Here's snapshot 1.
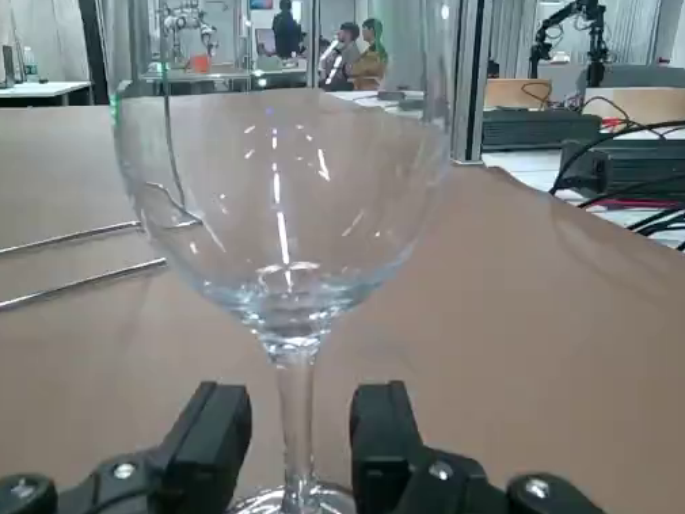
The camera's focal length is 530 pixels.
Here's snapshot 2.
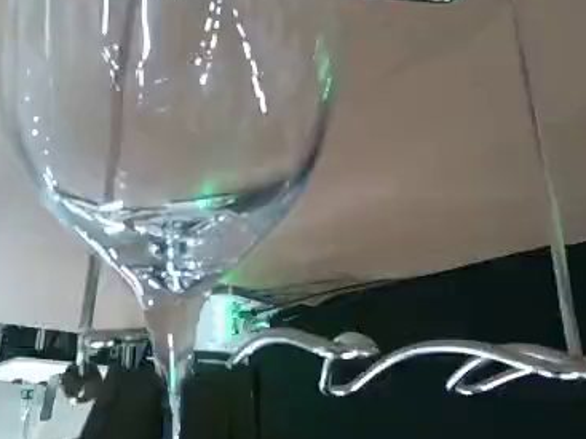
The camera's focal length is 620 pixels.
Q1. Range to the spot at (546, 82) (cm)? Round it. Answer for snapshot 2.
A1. 51 centimeters

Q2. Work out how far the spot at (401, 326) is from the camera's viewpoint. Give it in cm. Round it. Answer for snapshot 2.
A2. 119 centimeters

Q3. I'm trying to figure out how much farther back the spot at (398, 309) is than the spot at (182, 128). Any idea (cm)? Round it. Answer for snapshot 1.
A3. 25 centimeters

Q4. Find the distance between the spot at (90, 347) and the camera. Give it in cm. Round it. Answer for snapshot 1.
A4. 31 centimeters

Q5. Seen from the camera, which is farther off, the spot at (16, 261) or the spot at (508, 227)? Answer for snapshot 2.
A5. the spot at (16, 261)

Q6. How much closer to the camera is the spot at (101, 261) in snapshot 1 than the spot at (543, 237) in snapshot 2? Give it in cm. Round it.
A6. 47 centimeters

